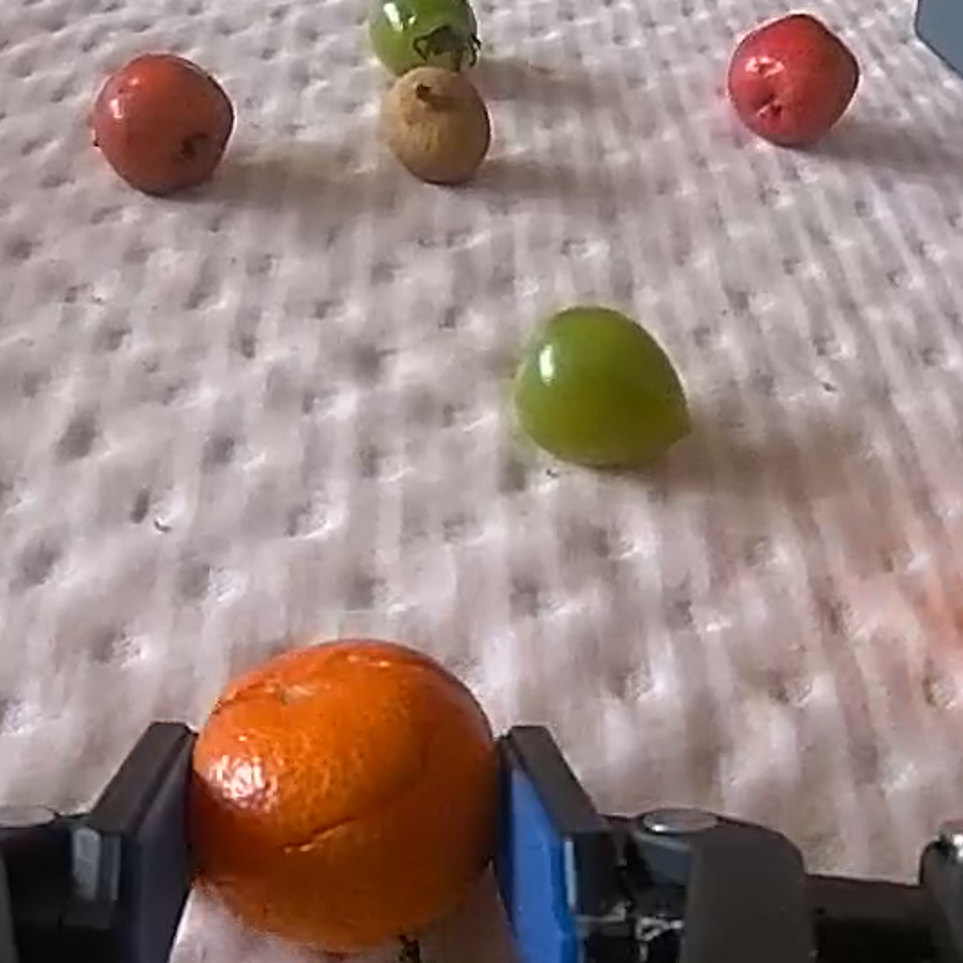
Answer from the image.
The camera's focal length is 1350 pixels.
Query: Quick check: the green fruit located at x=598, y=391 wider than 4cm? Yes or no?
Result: No.
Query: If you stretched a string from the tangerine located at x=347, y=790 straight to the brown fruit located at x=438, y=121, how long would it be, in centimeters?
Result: About 20.0cm, straight-line.
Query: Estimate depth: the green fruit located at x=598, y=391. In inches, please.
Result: Estimated at 8.8in.
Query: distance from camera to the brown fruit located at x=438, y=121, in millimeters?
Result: 300mm, roughly.
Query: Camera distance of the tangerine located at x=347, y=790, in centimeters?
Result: The depth is 13.2cm.
